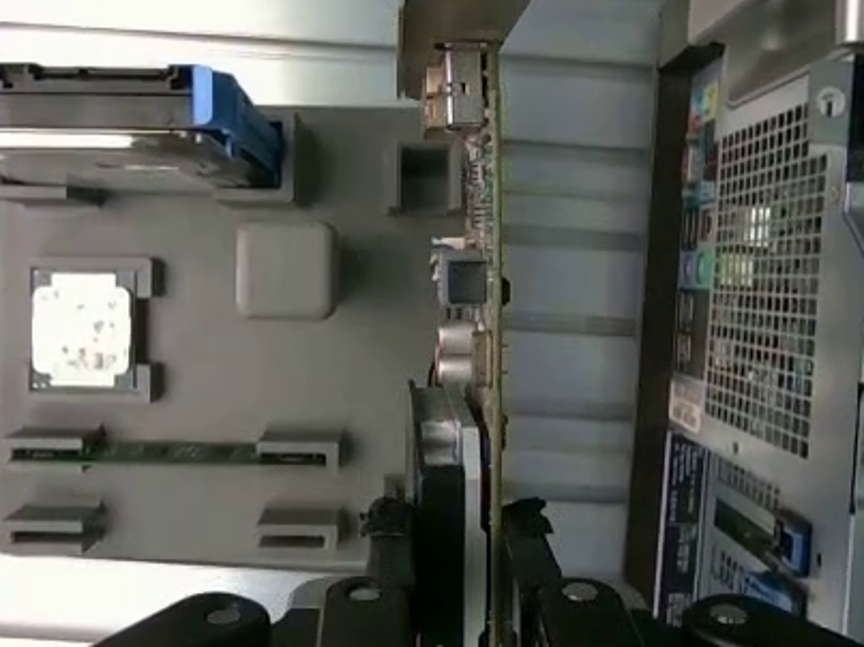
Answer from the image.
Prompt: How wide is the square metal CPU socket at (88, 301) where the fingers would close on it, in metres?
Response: I'd estimate 0.049 metres.

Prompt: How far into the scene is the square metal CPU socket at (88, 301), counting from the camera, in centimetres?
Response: The camera is 37.1 centimetres from the square metal CPU socket at (88, 301).

